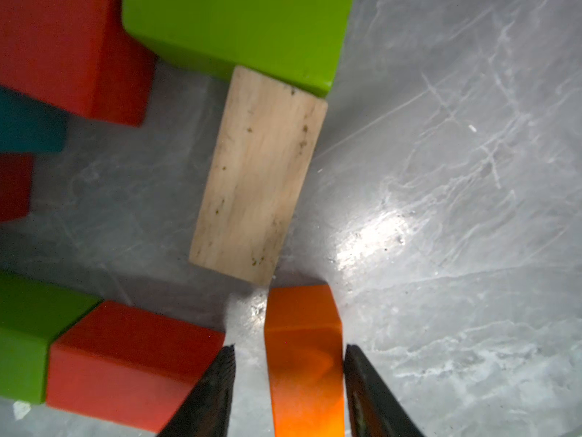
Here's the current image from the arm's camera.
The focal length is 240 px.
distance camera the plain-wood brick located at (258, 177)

3.0 inches

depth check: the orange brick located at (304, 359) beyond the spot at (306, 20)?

yes

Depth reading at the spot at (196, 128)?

3.9 inches

